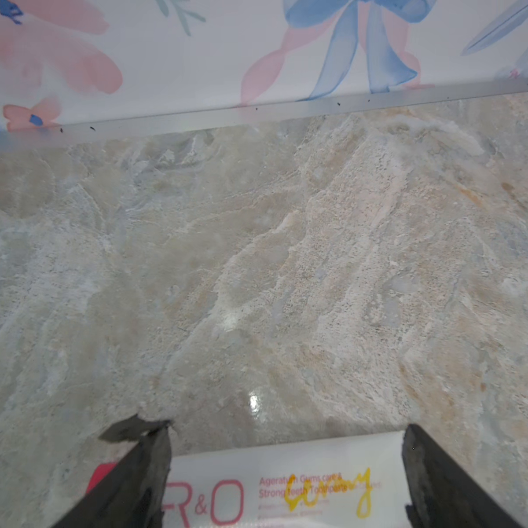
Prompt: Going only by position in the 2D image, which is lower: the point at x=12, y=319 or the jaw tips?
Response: the jaw tips

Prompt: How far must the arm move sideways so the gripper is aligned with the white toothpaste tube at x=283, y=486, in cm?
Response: 0.4 to the left

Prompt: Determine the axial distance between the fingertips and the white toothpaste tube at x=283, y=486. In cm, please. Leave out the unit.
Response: 2.2

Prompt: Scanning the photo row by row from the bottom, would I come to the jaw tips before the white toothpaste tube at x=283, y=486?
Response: no

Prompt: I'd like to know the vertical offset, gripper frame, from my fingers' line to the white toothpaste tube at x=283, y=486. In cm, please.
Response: 7.0 down

